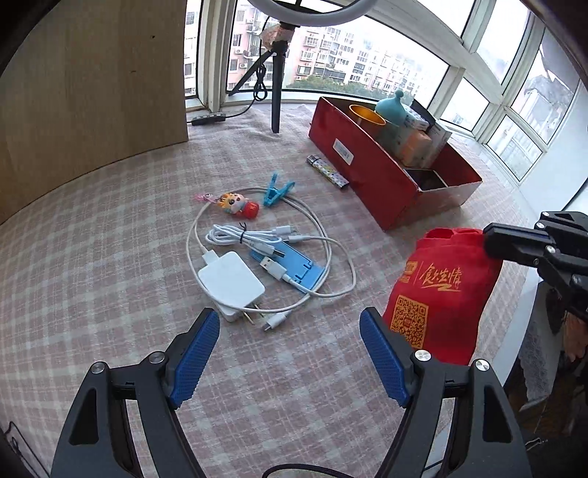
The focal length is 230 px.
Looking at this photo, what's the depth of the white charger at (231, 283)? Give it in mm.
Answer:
Roughly 201 mm from the viewpoint.
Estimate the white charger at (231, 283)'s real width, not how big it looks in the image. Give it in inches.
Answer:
Probably around 1.8 in.
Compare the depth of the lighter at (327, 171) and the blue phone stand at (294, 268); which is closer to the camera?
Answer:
That would be the blue phone stand.
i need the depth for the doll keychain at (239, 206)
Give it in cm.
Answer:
The doll keychain at (239, 206) sits about 26.0 cm away.
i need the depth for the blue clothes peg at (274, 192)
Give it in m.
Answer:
Approximately 0.288 m.
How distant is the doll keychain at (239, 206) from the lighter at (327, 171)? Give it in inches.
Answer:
Best guess: 6.3 in.
